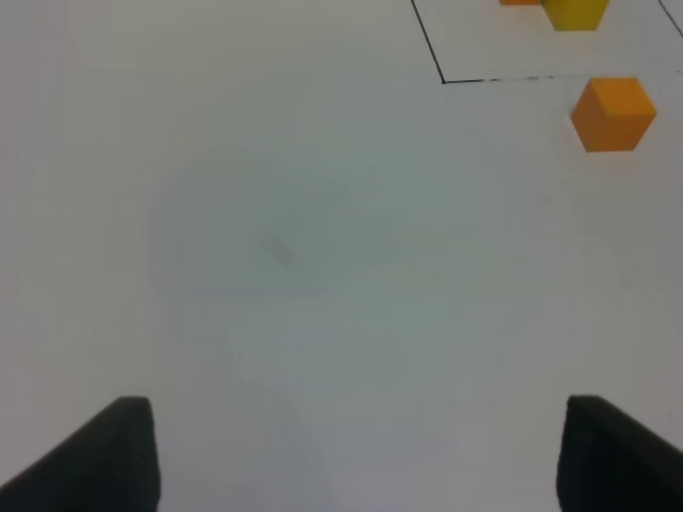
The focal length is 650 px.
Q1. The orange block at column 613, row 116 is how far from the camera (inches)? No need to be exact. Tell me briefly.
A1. Depth: 18 inches.

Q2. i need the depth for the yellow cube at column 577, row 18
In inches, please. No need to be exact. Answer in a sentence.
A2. It's about 23 inches away.

